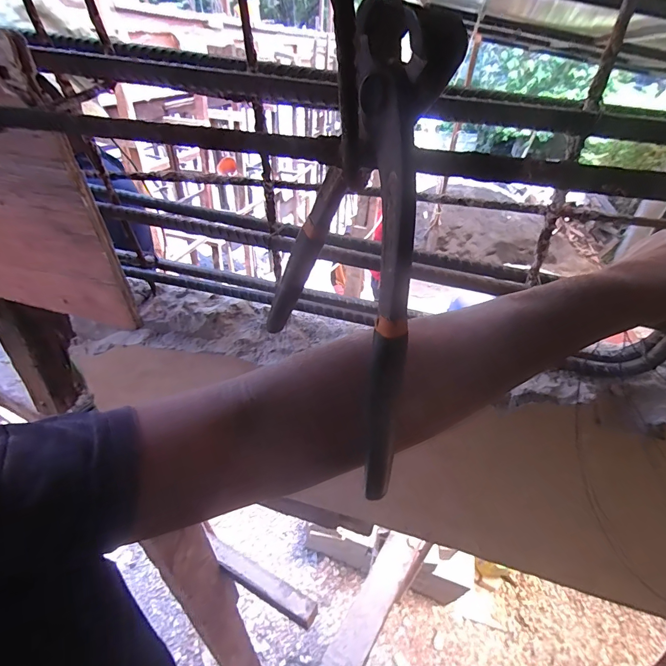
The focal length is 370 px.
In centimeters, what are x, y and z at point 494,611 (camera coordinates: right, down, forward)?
(95.6, 164.4, 224.6)

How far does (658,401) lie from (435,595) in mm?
2468

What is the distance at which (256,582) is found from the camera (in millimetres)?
1036

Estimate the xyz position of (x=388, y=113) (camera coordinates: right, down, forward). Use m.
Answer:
(0.019, -0.075, 0.123)

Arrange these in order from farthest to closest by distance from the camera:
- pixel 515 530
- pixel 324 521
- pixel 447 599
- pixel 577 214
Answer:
pixel 447 599 > pixel 324 521 > pixel 515 530 > pixel 577 214

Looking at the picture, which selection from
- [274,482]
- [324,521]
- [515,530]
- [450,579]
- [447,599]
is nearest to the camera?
[274,482]

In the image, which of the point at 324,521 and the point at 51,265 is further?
the point at 324,521

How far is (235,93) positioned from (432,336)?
0.659ft

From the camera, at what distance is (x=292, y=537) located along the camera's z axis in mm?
2362

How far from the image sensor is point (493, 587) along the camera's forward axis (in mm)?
2298

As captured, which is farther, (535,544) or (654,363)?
(535,544)

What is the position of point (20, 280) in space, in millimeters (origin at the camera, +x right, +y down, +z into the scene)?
(-318, -54, 382)

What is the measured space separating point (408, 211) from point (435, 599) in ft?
8.884

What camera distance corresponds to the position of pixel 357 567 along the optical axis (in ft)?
7.536

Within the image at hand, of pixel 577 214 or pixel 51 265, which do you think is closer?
pixel 577 214

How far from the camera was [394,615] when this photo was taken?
223.3cm

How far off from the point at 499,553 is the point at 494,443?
184mm

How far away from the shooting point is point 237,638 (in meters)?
1.303

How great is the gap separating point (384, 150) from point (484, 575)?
9.294ft

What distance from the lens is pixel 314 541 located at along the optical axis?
234.8 centimetres

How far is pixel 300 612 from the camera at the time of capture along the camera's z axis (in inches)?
38.30

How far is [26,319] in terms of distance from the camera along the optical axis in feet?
1.584

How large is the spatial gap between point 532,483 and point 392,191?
356 millimetres
